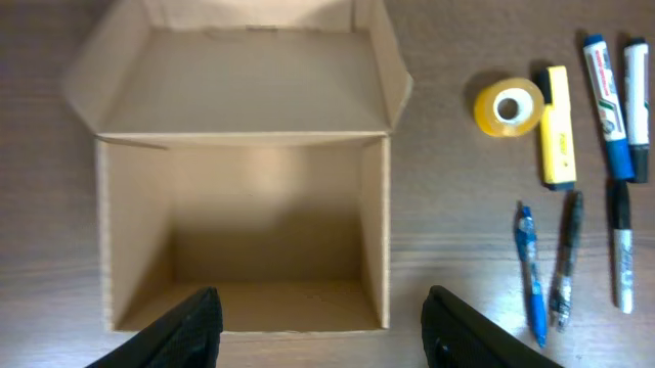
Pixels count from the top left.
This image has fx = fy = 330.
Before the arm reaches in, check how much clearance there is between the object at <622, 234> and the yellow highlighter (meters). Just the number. 0.045
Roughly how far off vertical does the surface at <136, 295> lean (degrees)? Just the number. 1
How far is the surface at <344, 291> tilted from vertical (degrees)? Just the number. 0
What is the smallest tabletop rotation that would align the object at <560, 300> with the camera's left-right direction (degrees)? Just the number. 85
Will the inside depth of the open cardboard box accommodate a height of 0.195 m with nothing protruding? no
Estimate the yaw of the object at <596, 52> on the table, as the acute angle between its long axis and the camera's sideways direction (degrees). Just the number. 73
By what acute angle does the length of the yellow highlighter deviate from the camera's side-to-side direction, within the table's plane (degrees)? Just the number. 84
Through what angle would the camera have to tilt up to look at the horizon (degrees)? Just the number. 86
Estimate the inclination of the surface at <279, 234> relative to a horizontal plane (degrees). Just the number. 1
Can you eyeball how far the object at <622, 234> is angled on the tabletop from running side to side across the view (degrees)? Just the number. 84
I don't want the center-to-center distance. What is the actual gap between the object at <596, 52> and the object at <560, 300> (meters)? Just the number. 0.033
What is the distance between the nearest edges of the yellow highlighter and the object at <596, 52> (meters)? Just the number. 0.026
